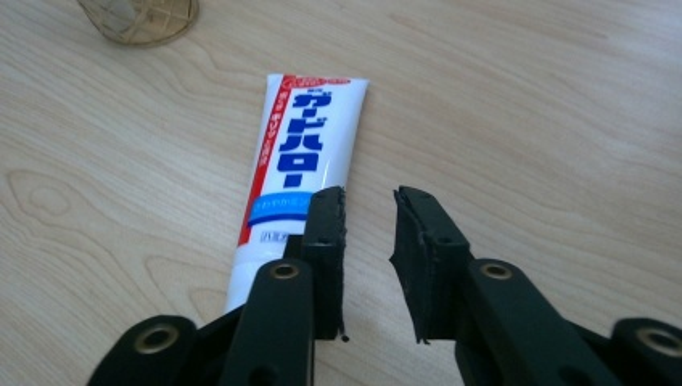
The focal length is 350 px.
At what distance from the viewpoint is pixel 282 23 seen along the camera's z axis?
0.25 metres

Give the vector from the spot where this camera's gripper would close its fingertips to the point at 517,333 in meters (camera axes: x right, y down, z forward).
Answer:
(0.019, 0.014, -0.058)

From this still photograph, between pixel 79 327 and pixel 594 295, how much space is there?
23.2 cm

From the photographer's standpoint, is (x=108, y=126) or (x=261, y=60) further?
(x=261, y=60)

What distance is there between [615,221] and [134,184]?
0.25 m

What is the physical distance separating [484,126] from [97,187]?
219 mm

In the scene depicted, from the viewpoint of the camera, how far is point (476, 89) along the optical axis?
0.22 meters

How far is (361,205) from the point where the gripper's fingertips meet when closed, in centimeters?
6.8

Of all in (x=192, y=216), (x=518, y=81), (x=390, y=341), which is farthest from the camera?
(x=518, y=81)

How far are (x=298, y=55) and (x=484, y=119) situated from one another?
0.414ft

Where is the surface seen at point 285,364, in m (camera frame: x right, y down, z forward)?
(-0.008, 0.024, 0.049)

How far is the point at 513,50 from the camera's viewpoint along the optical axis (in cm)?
23.8

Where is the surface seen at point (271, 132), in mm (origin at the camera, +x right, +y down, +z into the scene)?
(-33, -30, 169)

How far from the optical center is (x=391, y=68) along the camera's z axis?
0.746 ft

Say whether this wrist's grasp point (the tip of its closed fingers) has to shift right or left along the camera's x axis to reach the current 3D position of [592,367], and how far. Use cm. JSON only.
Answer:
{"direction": "right", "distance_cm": 2.6}

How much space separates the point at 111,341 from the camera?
0.486 feet

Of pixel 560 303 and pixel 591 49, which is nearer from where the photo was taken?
pixel 560 303

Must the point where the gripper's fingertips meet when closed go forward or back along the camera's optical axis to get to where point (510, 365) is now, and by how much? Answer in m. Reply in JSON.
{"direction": "back", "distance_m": 0.060}

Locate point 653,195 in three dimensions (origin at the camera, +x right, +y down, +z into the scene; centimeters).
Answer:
(16.9, 0.1, 18.6)

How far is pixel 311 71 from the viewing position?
8.85 inches

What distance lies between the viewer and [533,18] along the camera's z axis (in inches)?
10.03

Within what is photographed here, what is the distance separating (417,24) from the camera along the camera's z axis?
24.9 centimetres

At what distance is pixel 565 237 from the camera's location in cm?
17.4

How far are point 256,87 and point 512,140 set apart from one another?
0.515ft

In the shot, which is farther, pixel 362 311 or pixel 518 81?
pixel 518 81

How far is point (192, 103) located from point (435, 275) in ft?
0.62

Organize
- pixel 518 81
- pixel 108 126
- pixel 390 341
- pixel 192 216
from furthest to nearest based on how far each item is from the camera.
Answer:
pixel 518 81
pixel 108 126
pixel 192 216
pixel 390 341
